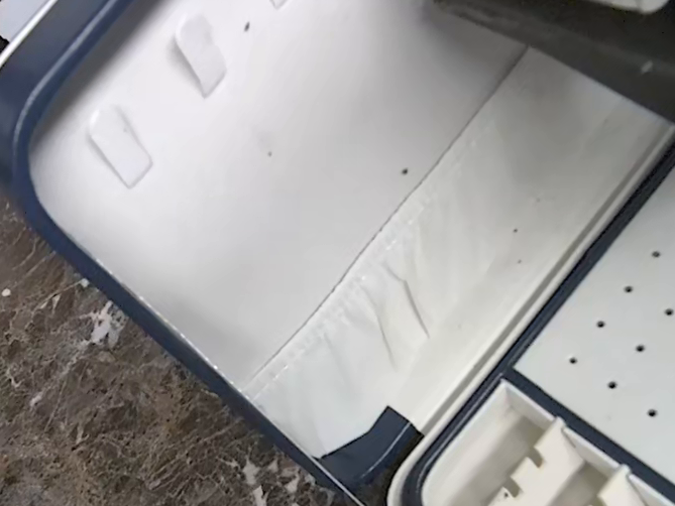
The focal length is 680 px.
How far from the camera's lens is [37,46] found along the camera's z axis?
137 mm

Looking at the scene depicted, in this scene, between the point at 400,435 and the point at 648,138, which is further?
the point at 648,138

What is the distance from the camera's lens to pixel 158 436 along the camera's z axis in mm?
339

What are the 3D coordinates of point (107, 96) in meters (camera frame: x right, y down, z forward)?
(-0.049, -0.030, 0.147)

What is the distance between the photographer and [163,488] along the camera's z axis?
32.4 cm

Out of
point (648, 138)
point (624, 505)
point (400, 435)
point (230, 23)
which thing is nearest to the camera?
point (230, 23)

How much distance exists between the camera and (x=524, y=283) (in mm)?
251

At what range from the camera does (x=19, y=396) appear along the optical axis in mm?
377

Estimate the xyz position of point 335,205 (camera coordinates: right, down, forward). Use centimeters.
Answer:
(-0.1, -1.2, 20.5)

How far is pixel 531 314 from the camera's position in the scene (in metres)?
0.24

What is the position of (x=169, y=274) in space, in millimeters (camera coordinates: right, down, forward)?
(-44, 6, 173)

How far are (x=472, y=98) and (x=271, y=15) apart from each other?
0.271ft

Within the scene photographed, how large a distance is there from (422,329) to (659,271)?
0.262 feet

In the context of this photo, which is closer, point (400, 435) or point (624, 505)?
point (624, 505)

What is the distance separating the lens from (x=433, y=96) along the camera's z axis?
0.22m

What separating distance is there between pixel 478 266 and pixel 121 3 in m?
0.16

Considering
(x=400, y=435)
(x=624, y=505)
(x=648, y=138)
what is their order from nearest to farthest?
1. (x=624, y=505)
2. (x=400, y=435)
3. (x=648, y=138)

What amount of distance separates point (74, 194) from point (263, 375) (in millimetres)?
83

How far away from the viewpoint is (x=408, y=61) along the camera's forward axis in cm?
20.5

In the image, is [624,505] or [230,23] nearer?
[230,23]

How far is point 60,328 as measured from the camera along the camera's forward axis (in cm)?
39.2

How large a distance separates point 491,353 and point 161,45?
15.0 cm

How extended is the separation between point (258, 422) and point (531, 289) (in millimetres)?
114
